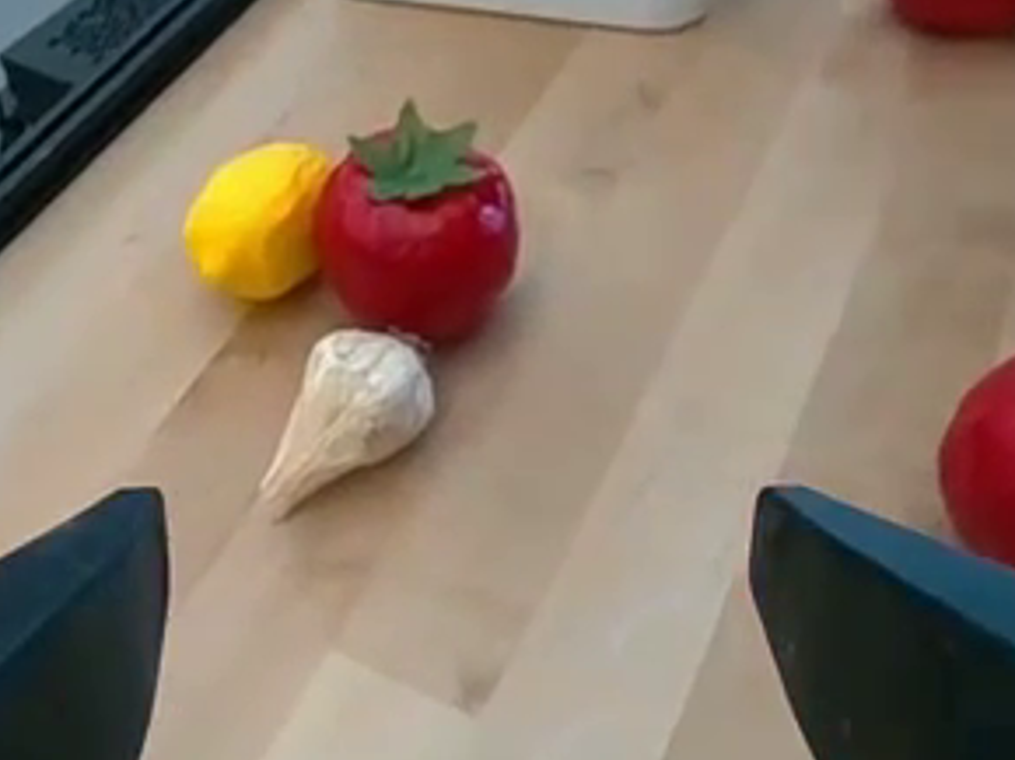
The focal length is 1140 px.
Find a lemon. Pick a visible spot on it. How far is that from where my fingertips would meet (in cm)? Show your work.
Where the fingertips would meet: at (461, 556), depth ≈ 11.0 cm
Lemon: at (250, 225), depth ≈ 38.7 cm
Forward = object depth - fingertip depth = 38.7 - 11.0 = 27.7 cm
Right of the fingertips ≈ -4.6 cm
Down from the fingertips ≈ -6.4 cm
Straight-line distance = √(forward² + right² + down²) = √(27.7² + (-4.6)² + (-6.4)²) = 28.8 cm
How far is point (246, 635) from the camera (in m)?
0.33
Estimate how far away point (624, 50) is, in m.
0.49
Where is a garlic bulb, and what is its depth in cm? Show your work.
Pixel: (358, 418)
Edge pixels: (308, 366), (363, 467)
Apparent size = √((363 - 308)² + (467 - 366)²) = 115 px
Actual size ≈ 3.5 cm
Distance from the camera = focal length · actual size / apparent size = 1140 · 3.5 / 115 = 34.7 cm
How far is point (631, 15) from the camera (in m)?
0.49
